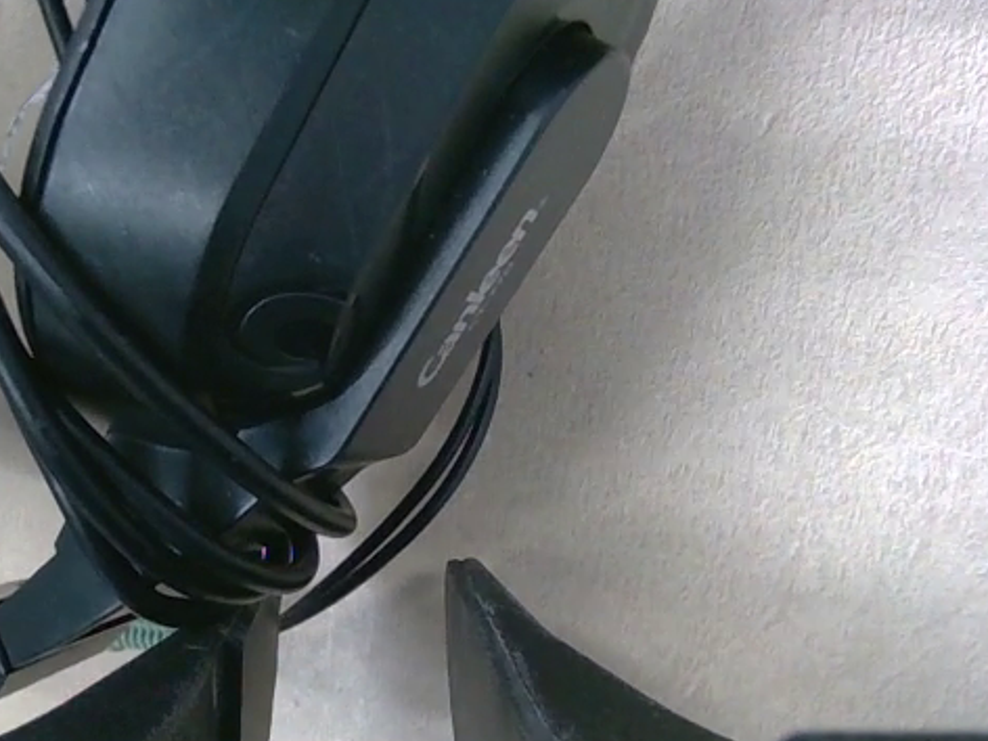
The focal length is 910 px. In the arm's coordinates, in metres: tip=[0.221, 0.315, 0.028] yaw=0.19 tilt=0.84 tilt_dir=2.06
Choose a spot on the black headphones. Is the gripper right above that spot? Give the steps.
Black headphones: at (325, 130)
Spot straight below the gripper: (391, 559)
Gap right in the picture ~ 0.020 m (measured parallel to the ground, though from here the point appears left of the landing spot)
Gap up in the picture ~ 0.052 m
Picture right, in the arm's axes = (cos(yaw), sin(yaw)) = (cos(0.19), sin(0.19)) = (0.982, 0.189)
Picture up, in the arm's axes = (-sin(yaw), cos(yaw)) = (-0.189, 0.982)
Move = gap right * picture right + gap up * picture up = 0.020 * (0.982, 0.189) + 0.052 * (-0.189, 0.982) = (0.010, 0.055) m
Target = tip + move = (0.221, 0.315) + (0.010, 0.055) = (0.231, 0.370) m
Distance to move = sqrt(0.010**2 + 0.055**2) = 0.056 m
Lined up (within 0.02 m)? 0.056 >= 0.02, so no
